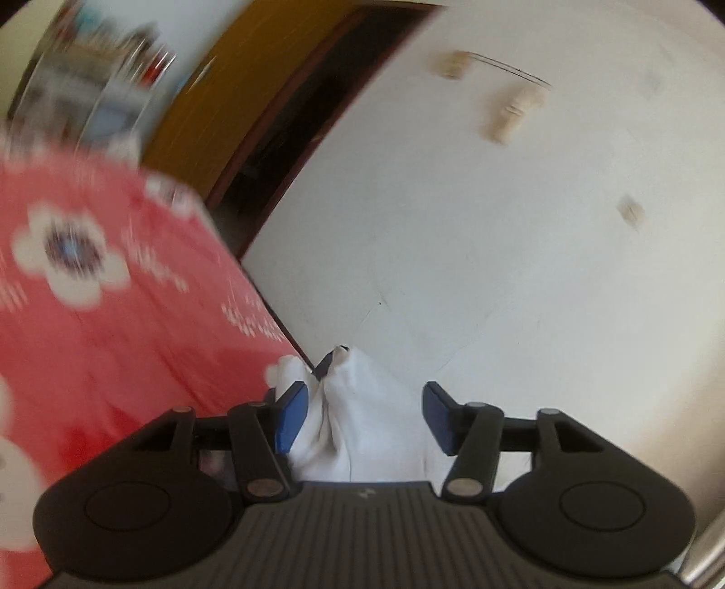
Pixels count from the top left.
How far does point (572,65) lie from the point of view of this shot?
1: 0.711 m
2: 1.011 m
2

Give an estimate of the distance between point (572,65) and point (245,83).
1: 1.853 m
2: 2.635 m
1

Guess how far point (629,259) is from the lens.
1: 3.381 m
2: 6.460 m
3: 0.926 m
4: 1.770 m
3

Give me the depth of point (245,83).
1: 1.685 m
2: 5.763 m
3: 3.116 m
1

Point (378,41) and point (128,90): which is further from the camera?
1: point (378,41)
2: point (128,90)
1

